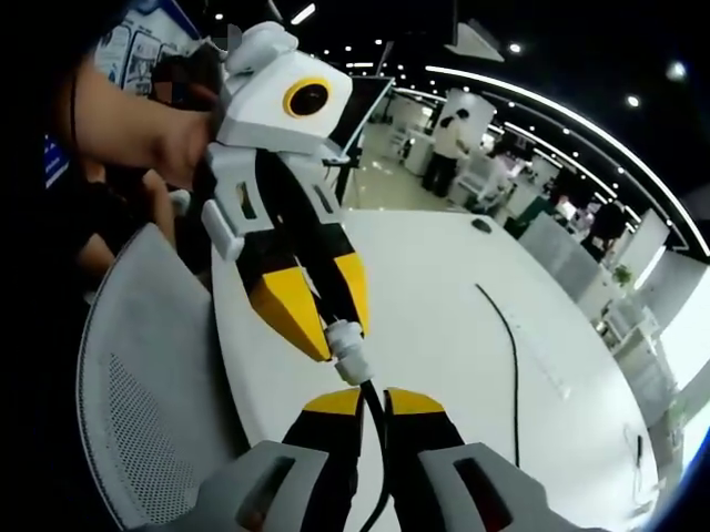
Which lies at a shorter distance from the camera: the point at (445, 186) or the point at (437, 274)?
point at (437, 274)

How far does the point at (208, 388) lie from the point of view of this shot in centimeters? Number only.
22.5

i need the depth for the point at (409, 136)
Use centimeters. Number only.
375.5

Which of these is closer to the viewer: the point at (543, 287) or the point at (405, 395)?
point at (405, 395)

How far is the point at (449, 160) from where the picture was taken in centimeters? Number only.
305.8

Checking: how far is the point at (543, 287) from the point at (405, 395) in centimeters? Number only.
91.4

